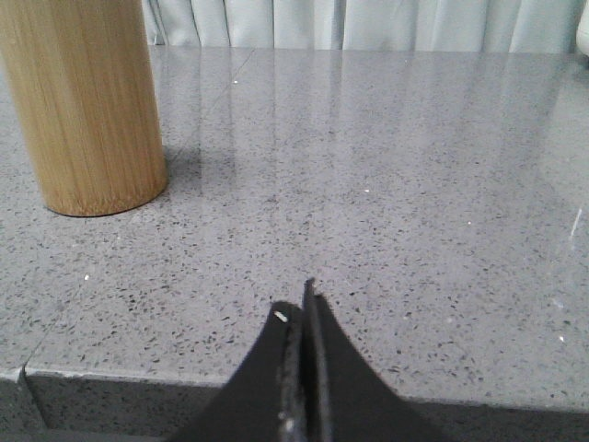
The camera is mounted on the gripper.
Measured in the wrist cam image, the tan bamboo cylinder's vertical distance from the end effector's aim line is 6 cm up.
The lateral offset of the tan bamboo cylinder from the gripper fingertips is 11 cm to the left.
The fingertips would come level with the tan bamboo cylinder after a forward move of 15 cm.
